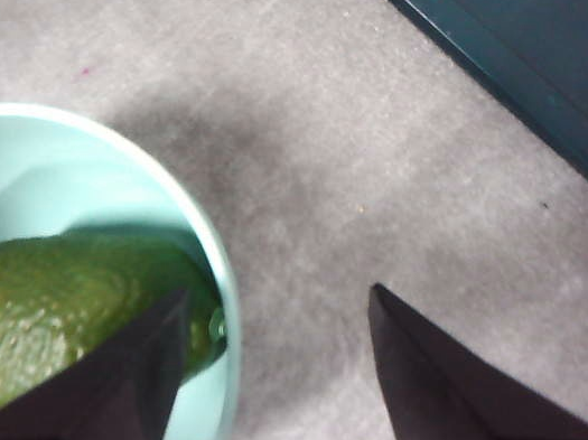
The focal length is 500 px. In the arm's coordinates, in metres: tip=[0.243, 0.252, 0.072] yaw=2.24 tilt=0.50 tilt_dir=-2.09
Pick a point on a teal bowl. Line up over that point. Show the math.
Teal bowl: pixel (2, 171)
Spot straight below the gripper: (306, 281)
Gap right in the image ≈ -0.089 m
Gap up in the image ≈ 0.034 m
Image right, in the arm's axes = (cos(yaw), sin(yaw)) = (cos(2.24), sin(2.24)) = (-0.620, 0.784)
Image up, in the arm's axes = (-sin(yaw), cos(yaw)) = (-0.784, -0.620)
Move = gap right × image right + gap up × image up = -0.089 × (-0.620, 0.784) + 0.034 × (-0.784, -0.620) = (0.029, -0.091) m
New position = tip + move = (0.243, 0.252) + (0.029, -0.091) = (0.272, 0.161) m
Length of the move = √(0.029² + (-0.091)²) = 0.096 m
Lined up to begin with (within 0.02 m)? 0.096 ≥ 0.02, so no
